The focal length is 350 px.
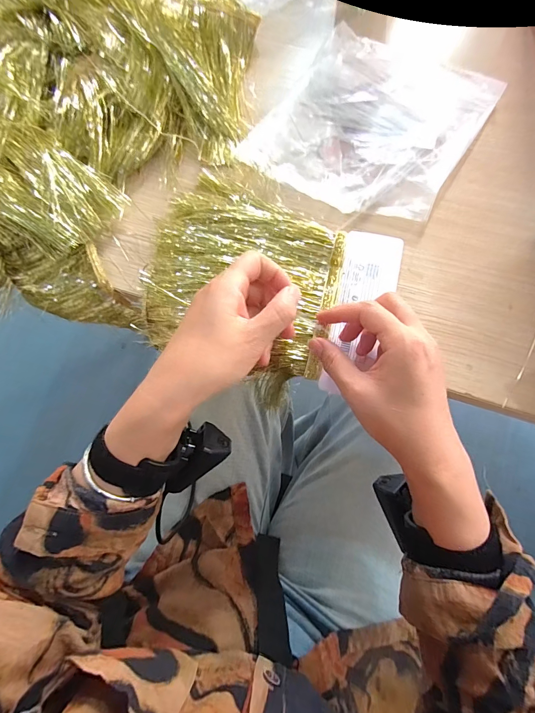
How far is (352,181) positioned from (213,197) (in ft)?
0.490

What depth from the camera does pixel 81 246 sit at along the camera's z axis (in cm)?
35.8

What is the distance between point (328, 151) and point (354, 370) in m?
0.260

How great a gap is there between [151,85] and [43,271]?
0.227 m

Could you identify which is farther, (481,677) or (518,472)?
(518,472)

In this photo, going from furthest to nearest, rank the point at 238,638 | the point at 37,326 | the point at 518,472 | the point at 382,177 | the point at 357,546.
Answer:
the point at 37,326 > the point at 518,472 > the point at 357,546 > the point at 382,177 > the point at 238,638

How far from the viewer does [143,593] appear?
1.330 ft

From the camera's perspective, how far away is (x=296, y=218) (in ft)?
1.125

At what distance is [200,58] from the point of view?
0.385 meters

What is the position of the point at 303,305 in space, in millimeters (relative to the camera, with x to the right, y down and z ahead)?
(32, -46, 315)

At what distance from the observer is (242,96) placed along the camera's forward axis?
411mm

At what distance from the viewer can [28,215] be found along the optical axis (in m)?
0.346

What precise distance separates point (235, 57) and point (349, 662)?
703 millimetres

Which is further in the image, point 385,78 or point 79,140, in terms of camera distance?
point 385,78

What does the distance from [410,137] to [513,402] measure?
30.0cm

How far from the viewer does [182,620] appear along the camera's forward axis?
0.351 metres

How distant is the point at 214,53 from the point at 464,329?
0.407 m

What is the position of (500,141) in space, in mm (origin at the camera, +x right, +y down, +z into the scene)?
(261, -241, 389)

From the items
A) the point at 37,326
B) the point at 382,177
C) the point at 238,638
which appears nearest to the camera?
the point at 238,638

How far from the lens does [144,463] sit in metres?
0.257

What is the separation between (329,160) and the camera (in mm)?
378

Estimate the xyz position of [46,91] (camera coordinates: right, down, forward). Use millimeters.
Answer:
(-230, -275, 360)

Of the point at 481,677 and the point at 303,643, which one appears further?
the point at 303,643
